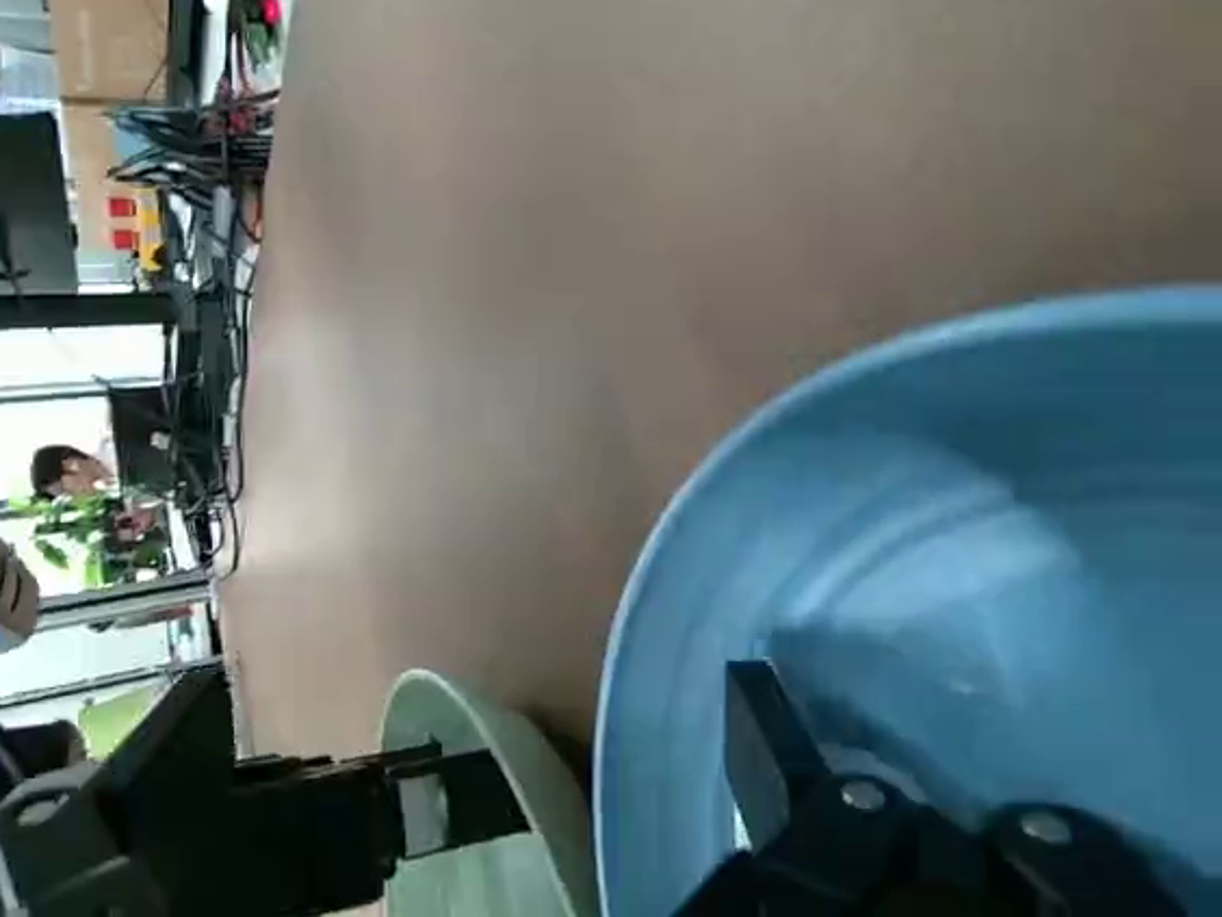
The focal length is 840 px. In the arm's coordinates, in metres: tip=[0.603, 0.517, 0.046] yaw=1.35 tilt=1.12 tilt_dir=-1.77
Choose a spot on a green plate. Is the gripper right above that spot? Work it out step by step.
Green plate: at (525, 874)
Spot straight below the gripper: (702, 643)
Gap right in the picture ≈ -0.065 m
Gap up in the picture ≈ -0.095 m
Picture right, in the arm's axes = (cos(yaw), sin(yaw)) = (cos(1.35), sin(1.35)) = (0.219, 0.976)
Picture up, in the arm's axes = (-sin(yaw), cos(yaw)) = (-0.976, 0.219)
Move = gap right * picture right + gap up * picture up = -0.065 * (0.219, 0.976) + (-0.095) * (-0.976, 0.219) = (0.078, -0.084) m
Target = tip + move = (0.603, 0.517) + (0.078, -0.084) = (0.681, 0.433) m
Length of the move = sqrt(0.078^2 + (-0.084)^2) = 0.115 m
Lined up (within 0.02 m)? 0.115 >= 0.02, so no
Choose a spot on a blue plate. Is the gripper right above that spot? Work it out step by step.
Blue plate: at (958, 532)
Spot straight below the gripper: (702, 643)
Gap right in the picture ≈ 0.062 m
Gap up in the picture ≈ 0.040 m
Picture right, in the arm's axes = (cos(yaw), sin(yaw)) = (cos(1.35), sin(1.35)) = (0.219, 0.976)
Picture up, in the arm's axes = (-sin(yaw), cos(yaw)) = (-0.976, 0.219)
Move = gap right * picture right + gap up * picture up = 0.062 * (0.219, 0.976) + 0.040 * (-0.976, 0.219) = (-0.025, 0.069) m
Target = tip + move = (0.603, 0.517) + (-0.025, 0.069) = (0.578, 0.586) m
Length of the move = sqrt((-0.025)^2 + 0.069^2) = 0.073 m
Lined up (within 0.02 m)? 0.073 >= 0.02, so no
